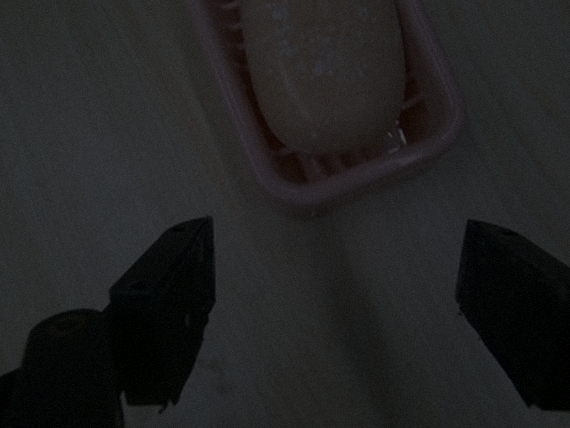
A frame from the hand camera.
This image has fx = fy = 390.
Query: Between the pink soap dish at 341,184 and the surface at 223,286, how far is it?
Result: 7.0 centimeters
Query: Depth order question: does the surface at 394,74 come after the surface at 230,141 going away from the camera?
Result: No
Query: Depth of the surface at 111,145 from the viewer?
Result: 18.0 centimeters
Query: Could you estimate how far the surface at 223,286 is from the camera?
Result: 17.1 centimeters
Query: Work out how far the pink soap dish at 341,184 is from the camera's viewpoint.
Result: 14.1 centimeters
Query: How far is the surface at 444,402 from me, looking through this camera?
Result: 16.1 centimeters
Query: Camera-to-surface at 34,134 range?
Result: 18.2 centimeters
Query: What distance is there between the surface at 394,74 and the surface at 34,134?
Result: 16.2 centimeters
